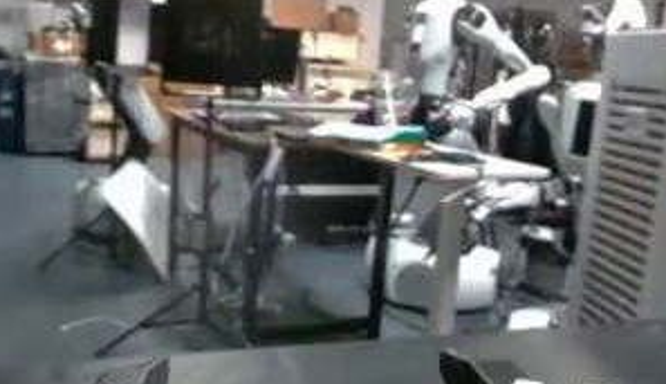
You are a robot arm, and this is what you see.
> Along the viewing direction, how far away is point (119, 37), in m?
The camera is 2.92 metres from point (119, 37).
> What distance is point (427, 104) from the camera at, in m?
About 3.02 metres.
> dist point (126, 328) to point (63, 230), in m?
Estimated: 1.60 metres.
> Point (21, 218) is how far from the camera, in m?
I'd estimate 4.05 metres.
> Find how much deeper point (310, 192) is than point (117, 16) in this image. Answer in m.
It's 1.31 metres deeper.
